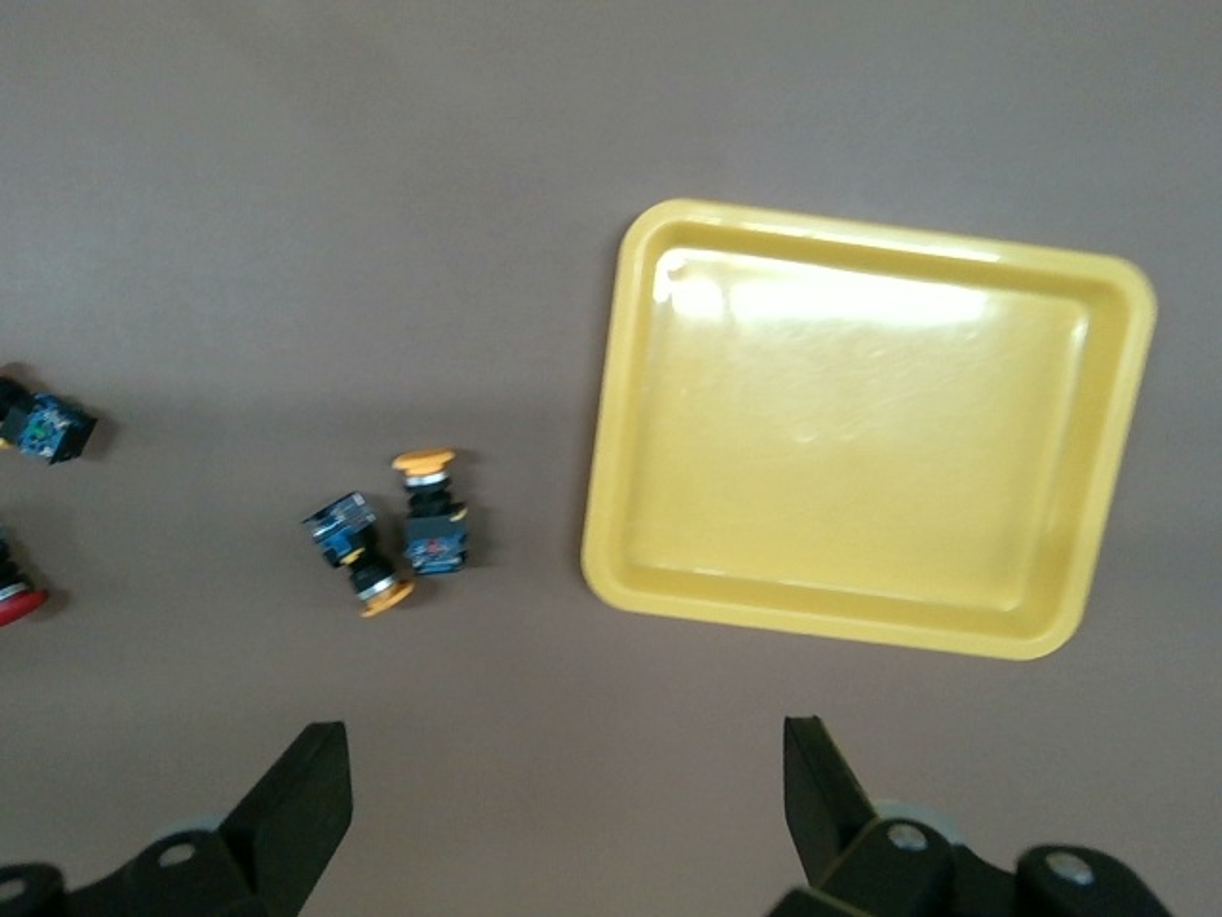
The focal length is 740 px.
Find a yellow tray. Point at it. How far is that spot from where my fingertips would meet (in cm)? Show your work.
Where the fingertips would meet: at (566, 730), depth ≈ 16.4 cm
Yellow tray: at (821, 608), depth ≈ 49.3 cm
Forward = object depth - fingertip depth = 49.3 - 16.4 = 32.9 cm
Right of the fingertips ≈ 14.9 cm
Down from the fingertips ≈ 3.8 cm
Straight-line distance = sqrt(forward^2 + right^2 + down^2) = sqrt(32.9^2 + 14.9^2 + 3.8^2) = 36.3 cm
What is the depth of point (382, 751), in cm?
54.0
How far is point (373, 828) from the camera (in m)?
0.550
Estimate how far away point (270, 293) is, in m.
0.489
